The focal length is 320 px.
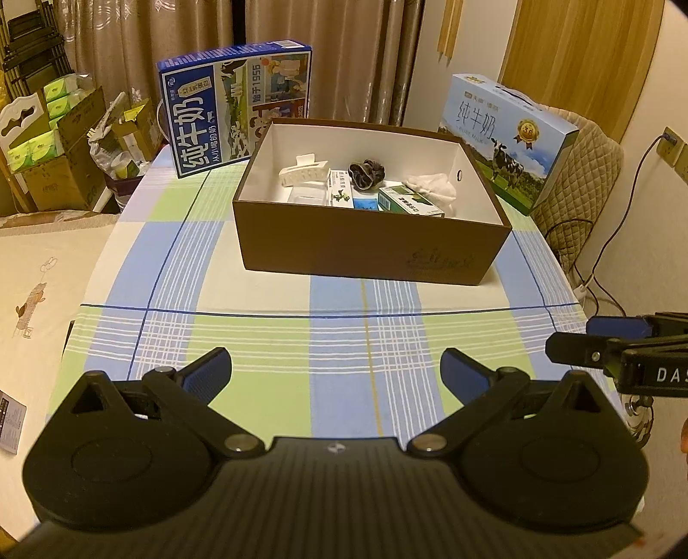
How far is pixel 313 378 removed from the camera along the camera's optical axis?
13.45 inches

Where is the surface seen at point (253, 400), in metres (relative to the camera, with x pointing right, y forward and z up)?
(-0.088, 0.317, -0.136)

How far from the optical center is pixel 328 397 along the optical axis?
0.327 meters

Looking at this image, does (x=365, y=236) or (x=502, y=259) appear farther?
(x=502, y=259)

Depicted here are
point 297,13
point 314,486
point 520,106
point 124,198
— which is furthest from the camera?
point 297,13

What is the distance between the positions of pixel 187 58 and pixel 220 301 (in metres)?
0.425

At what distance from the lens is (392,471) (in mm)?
51

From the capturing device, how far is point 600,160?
2.093 feet

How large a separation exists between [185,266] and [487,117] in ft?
2.005

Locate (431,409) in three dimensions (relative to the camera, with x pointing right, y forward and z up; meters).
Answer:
(0.106, 0.323, -0.152)

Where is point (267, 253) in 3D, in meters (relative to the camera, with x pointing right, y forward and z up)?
(-0.088, 0.402, 0.026)

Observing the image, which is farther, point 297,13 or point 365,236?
point 297,13

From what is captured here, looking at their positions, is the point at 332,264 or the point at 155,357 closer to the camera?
the point at 155,357

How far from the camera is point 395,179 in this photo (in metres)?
0.585

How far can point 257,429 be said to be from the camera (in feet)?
0.971

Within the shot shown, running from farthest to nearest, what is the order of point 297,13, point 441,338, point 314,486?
point 297,13 > point 441,338 > point 314,486

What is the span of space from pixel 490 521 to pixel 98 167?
129.3 centimetres

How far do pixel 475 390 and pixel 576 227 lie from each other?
39.62 inches

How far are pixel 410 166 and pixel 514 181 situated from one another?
22.2cm

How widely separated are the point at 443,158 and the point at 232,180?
39.1cm

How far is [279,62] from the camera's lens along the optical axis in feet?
1.570

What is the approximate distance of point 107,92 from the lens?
1.164 m

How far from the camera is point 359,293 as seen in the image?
1.380 ft
